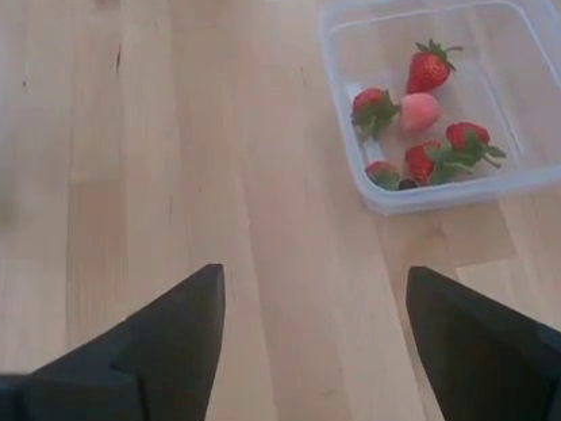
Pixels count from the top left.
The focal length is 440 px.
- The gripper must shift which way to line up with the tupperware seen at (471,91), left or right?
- Right.
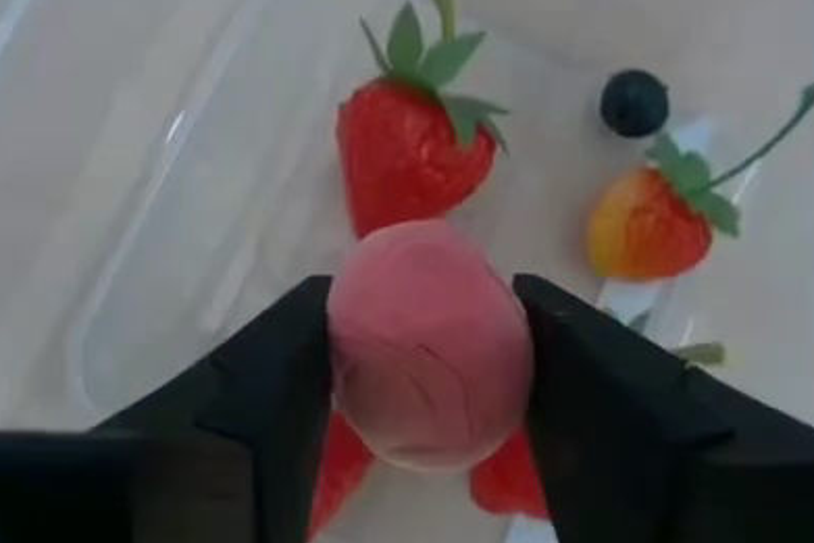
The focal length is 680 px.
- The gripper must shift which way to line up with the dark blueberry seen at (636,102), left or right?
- Right.
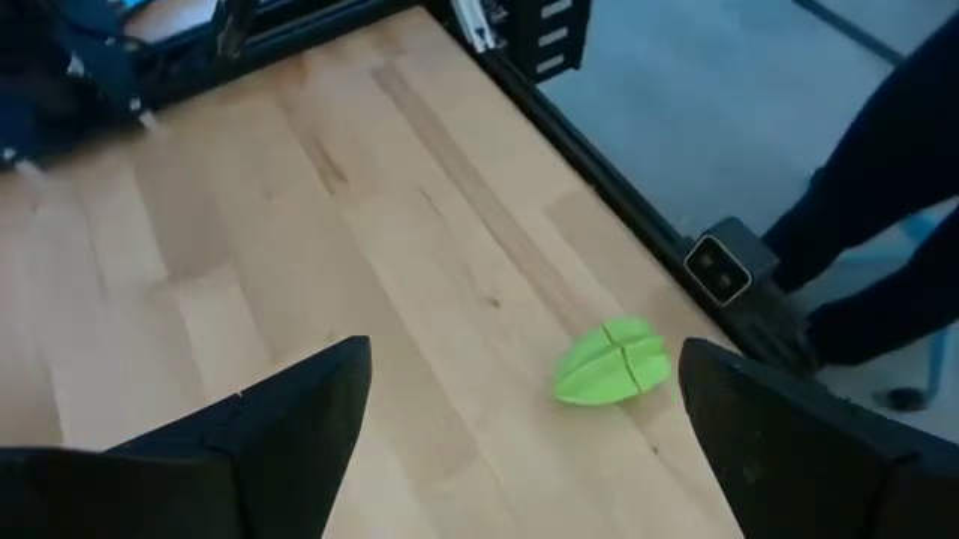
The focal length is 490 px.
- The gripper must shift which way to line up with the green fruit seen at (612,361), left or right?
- Right.
